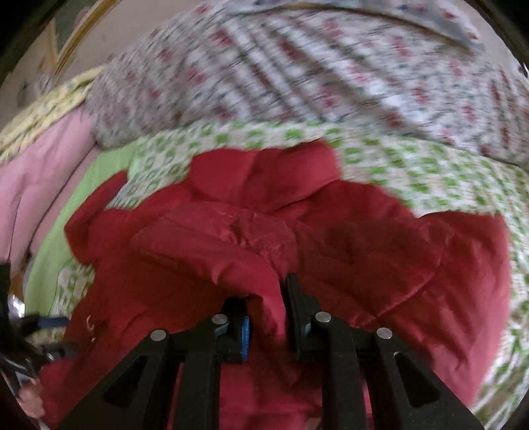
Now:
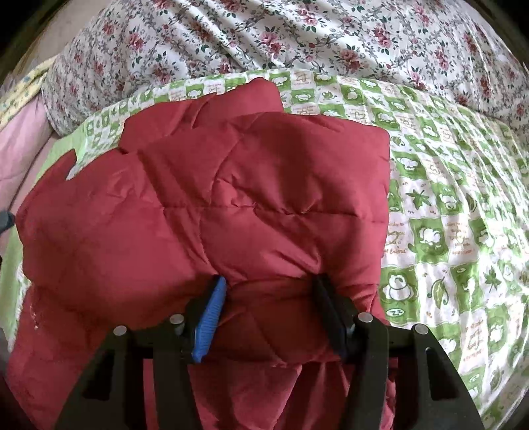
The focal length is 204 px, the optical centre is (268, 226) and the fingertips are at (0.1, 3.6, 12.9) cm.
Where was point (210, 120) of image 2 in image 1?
[279, 177]
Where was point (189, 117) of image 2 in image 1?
[258, 170]
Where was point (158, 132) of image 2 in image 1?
[230, 180]
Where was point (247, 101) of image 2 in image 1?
[314, 165]
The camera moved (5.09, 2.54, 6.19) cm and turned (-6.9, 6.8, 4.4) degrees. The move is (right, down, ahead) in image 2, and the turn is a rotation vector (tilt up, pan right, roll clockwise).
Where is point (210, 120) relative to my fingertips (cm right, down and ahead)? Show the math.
In image 1: (279, 177)
Lens distortion: too large to triangulate
Estimated depth ~ 21.9 cm
Right of the camera ~ -7.1 cm
Down from the camera ~ -13.0 cm
Offset = (right, down, depth) - fingertips = (-7.1, -13.0, 21.9) - (0.1, 3.6, 12.9) = (-7.2, -16.6, 9.0) cm
Would the fingertips close on that exact spot? no
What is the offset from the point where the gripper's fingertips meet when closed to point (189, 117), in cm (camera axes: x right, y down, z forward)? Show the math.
In image 1: (258, 170)
Lens distortion: too large to triangulate
Estimated depth ~ 23.4 cm
Right of the camera ~ -10.7 cm
Down from the camera ~ -14.8 cm
Offset = (right, down, depth) - fingertips = (-10.7, -14.8, 23.4) - (0.1, 3.6, 12.9) = (-10.8, -18.4, 10.5) cm
Would the fingertips close on that exact spot? no
